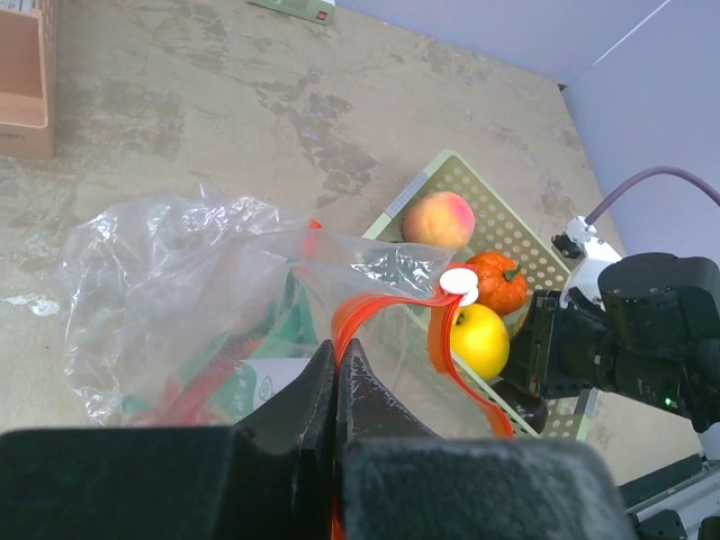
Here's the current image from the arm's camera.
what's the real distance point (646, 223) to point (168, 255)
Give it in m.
0.778 m
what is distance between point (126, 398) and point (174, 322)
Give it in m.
0.065 m
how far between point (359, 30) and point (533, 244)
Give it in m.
0.398 m
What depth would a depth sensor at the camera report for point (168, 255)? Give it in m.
0.366 m
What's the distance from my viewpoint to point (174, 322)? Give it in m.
0.345 m
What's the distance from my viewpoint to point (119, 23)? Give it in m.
0.447 m
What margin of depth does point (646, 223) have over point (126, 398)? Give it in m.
0.446 m
